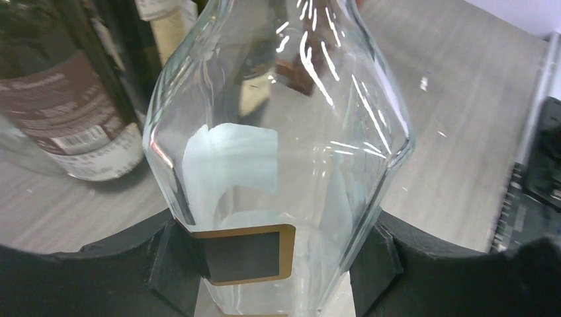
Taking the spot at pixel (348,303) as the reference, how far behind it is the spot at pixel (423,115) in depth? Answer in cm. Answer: around 12.9 cm
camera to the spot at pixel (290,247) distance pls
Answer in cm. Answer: around 6.7 cm
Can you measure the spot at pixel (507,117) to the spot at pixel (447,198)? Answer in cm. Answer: around 19.4 cm
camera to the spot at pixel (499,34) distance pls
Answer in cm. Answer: around 52.0 cm
